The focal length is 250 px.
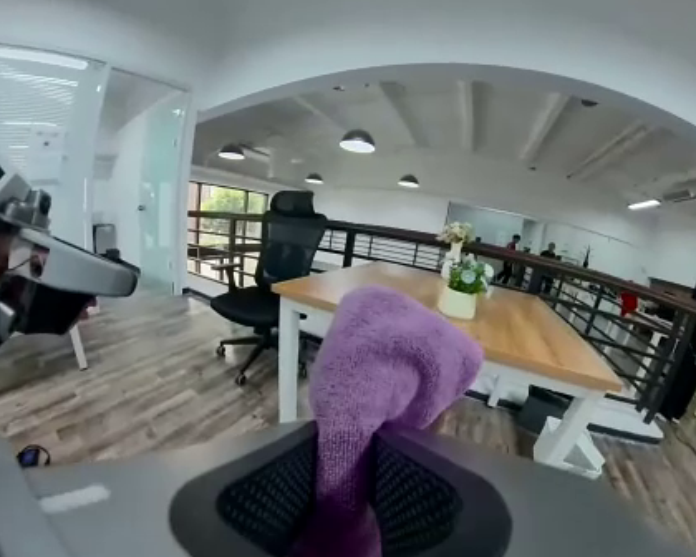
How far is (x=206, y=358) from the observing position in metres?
1.566

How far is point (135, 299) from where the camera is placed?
239.4cm

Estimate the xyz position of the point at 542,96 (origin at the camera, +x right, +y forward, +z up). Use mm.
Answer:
(2856, 2733, 2748)

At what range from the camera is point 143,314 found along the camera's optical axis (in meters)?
2.069

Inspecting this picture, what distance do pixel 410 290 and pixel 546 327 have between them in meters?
0.512

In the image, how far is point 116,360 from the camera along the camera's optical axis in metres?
1.318

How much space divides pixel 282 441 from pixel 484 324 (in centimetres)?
75.7

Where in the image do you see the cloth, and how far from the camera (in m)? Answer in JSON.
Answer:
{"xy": [368, 411], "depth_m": 0.090}

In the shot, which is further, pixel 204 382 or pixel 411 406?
pixel 204 382

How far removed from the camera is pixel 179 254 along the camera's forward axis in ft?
8.711

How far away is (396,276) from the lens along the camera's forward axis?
1.212m

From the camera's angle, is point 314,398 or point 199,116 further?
point 199,116

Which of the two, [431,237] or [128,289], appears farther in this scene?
[431,237]

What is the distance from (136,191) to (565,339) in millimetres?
4508

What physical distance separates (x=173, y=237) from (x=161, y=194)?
0.590m

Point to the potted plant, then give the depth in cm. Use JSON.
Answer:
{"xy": [463, 289], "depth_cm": 70.0}

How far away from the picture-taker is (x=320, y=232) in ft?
5.483

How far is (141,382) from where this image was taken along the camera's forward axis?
1194 mm

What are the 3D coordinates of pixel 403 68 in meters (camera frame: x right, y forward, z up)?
(0.395, 1.513, 1.517)
